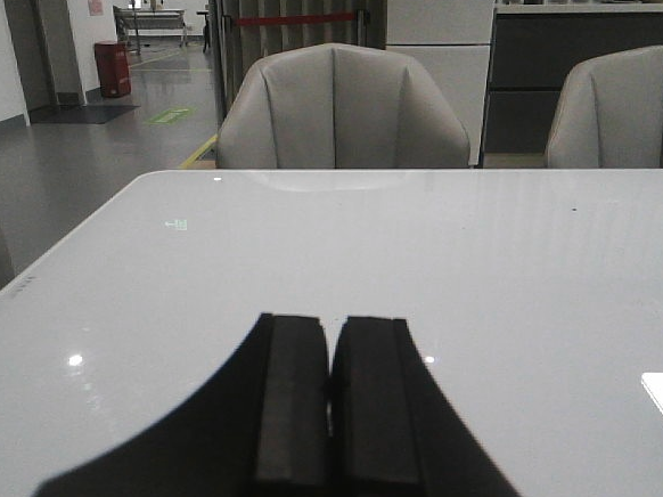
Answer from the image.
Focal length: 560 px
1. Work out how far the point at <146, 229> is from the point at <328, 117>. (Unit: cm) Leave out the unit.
56.2
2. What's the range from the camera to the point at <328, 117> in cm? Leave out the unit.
114.7
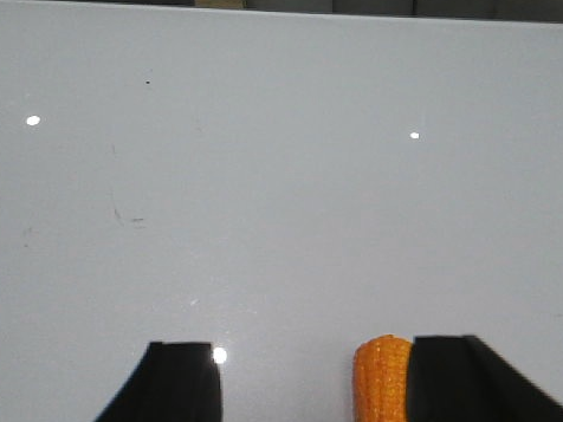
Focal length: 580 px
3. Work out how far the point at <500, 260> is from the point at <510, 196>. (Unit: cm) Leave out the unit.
8.0
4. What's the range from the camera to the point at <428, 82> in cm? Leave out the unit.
65.4
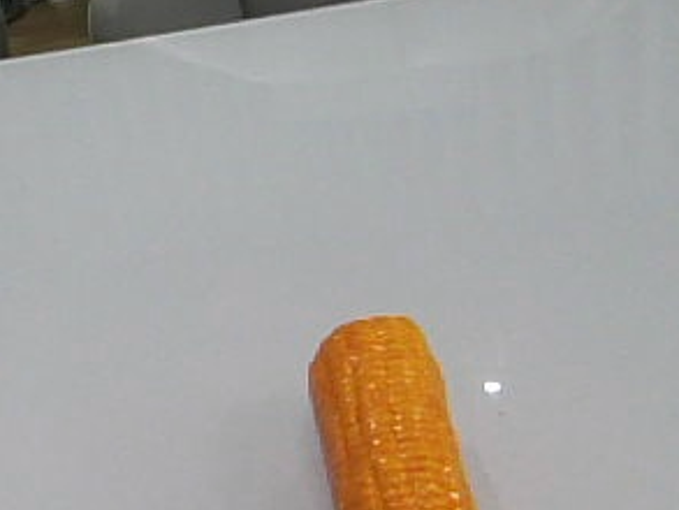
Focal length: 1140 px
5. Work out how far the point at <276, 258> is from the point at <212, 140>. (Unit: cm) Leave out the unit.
16.4
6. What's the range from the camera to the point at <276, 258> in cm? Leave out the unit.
53.2
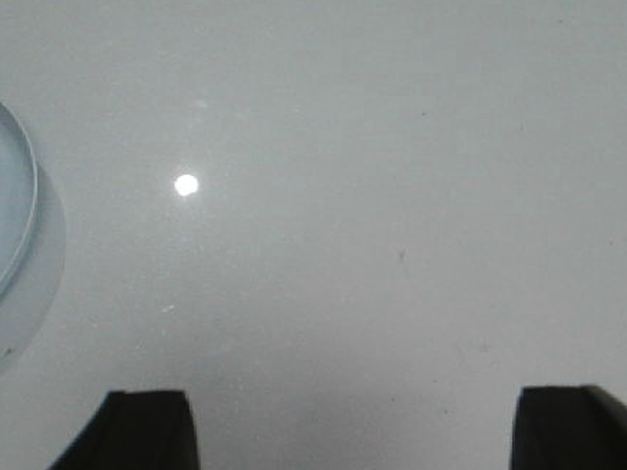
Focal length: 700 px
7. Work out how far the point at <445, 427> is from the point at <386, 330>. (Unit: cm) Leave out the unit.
5.4
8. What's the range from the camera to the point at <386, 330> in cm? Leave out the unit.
34.7
